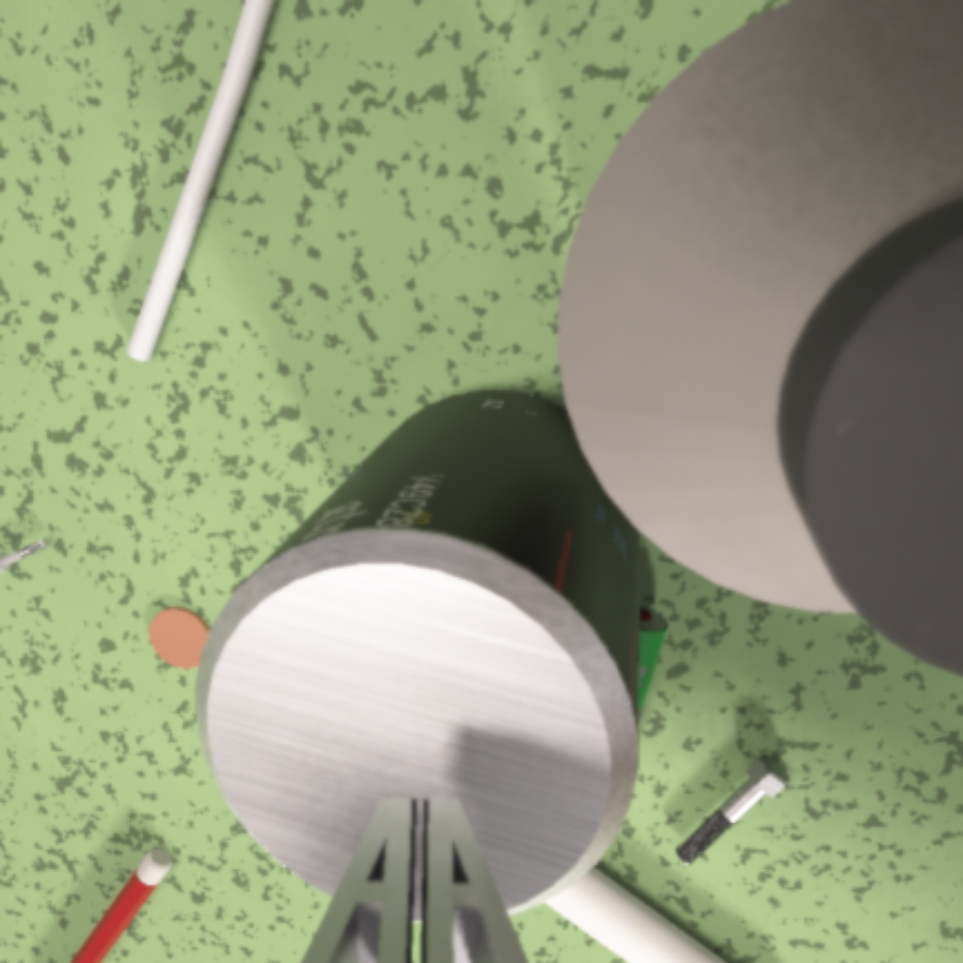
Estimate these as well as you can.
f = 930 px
Prompt: lateral offset of the coin seen at <179, 636> from the end effector's fingertips. Give it in inches. Use a full sentence.
Response: Taken left-right from the claw, the coin seen at <179, 636> is located 3.0 inches left.

Prompt: The bottle seen at <912, 357> within 5.2 inches of the fingers' ends?
Response: yes

Prompt: What's the move from fingertips to the pencil seen at <110, 928>, per gripper axis (inches)? Use a full sentence.
Response: To touch the pencil seen at <110, 928>, the robot must shift its gripper 4.3 inches left, 7.2 inches down and 4.6 inches forward.

Prompt: How far are the pincers' tips from the can seen at <440, 654> (inches)? Reply in plain English.
Response: Straight-line range from the fingertips to the can seen at <440, 654>: 1.0 inches.

Prompt: What move in the gripper's own frame would carry the fingertips to pixel <627, 139> (inches)? Use a full sentence.
Response: To bring the fingertips to pixel <627, 139>, the gripper must move 0.9 inches right, 3.3 inches up and 0.7 inches forward.

Prompt: Would the gripper have to move left or right to meet the bolt seen at <734, 808>? Use a full sentence.
Response: The lateral correction needed for the bolt seen at <734, 808> is to the right.

Prompt: Along the direction of approach, how far does the bolt seen at <5, 560> lie ahead of the tips (inches)? Use a full sentence.
Response: The along-axis distance from the fingertips to the bolt seen at <5, 560> works out to 5.8 inches.

